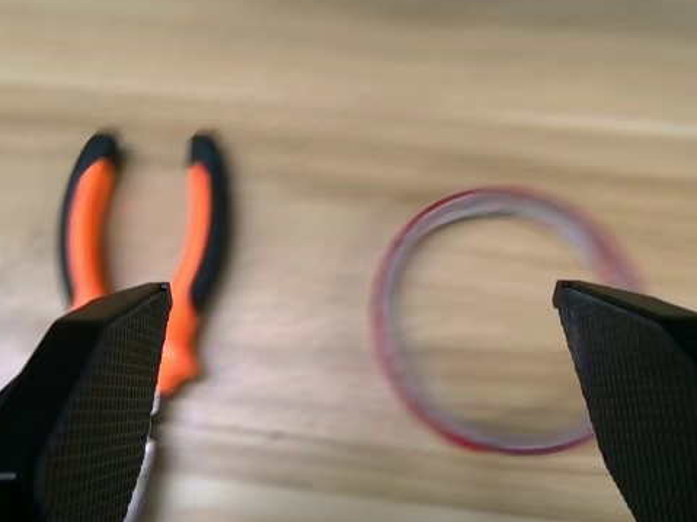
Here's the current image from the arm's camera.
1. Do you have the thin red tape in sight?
Yes
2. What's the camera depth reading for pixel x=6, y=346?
7.2 in
